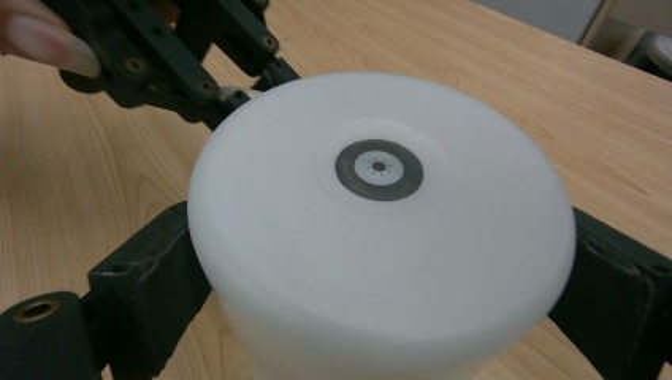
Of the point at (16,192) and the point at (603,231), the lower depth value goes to the point at (603,231).
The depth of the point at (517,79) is 33.8 centimetres.
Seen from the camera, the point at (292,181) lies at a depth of 6.7 centimetres.
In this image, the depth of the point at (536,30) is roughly 41.8 centimetres.
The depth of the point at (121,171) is 23.6 centimetres.
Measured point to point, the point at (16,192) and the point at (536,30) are 53.1 centimetres apart.
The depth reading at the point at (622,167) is 25.7 centimetres.
